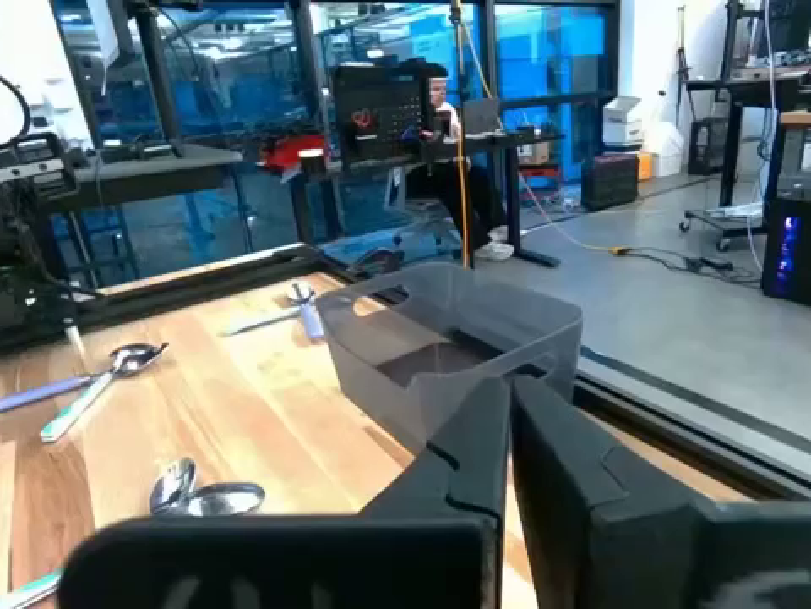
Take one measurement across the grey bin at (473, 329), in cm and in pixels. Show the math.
True size ~ 20.0 cm
Edge pixels: (339, 382), (576, 307)
Size in the image = sqrt((576 - 339)**2 + (382 - 307)**2) = 249 px
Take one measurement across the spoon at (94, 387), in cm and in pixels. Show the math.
True size ~ 13.1 cm
Edge pixels: (42, 430), (148, 345)
Size in the image = sqrt((148 - 42)**2 + (430 - 345)**2) = 136 px
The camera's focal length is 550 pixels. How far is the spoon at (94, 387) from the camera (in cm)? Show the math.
Distance from the camera = focal length * true size / size in the image = 550 * 13.1 / 136 = 53.0 cm
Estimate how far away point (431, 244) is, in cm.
381.0
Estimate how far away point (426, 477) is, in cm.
6.5
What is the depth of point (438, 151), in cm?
259.9
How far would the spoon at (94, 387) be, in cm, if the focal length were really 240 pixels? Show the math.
Distance from the camera = focal length * true size / size in the image = 240 * 13.1 / 136 = 23.1 cm
